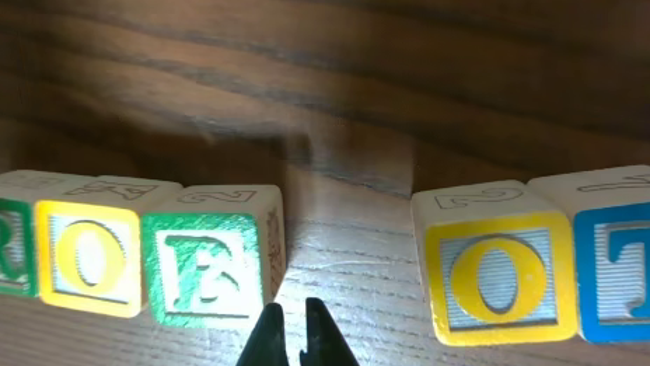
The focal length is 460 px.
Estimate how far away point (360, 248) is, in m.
0.133
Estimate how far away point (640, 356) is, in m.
0.124
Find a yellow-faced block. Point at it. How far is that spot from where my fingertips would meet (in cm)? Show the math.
Where the fingertips would meet: pixel (280, 341), depth ~ 9.5 cm
Yellow-faced block: pixel (492, 232), depth ~ 9.6 cm
Forward = object depth - fingertip depth = 9.6 - 9.5 = 0.1 cm
Right of the fingertips ~ 4.5 cm
Down from the fingertips ~ -2.3 cm
Distance = sqrt(forward**2 + right**2 + down**2) = sqrt(0.1**2 + 4.5**2 + (-2.3)**2) = 5.1 cm
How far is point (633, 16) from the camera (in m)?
0.109
